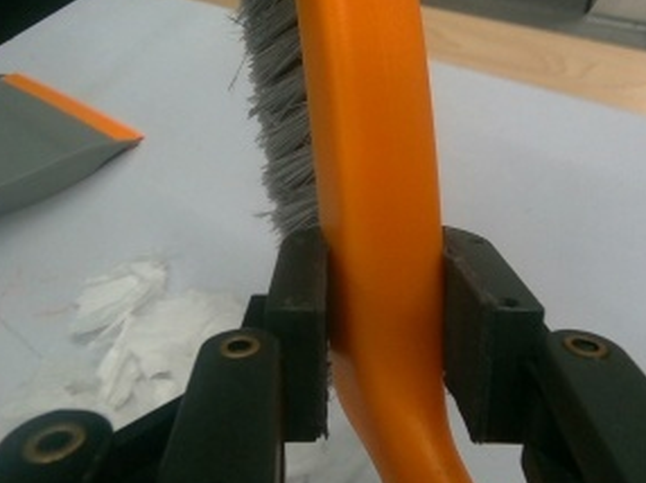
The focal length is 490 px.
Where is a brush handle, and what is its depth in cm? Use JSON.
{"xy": [373, 197], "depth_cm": 8.9}
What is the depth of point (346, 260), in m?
0.092
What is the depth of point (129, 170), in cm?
31.9
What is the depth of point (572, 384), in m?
0.062
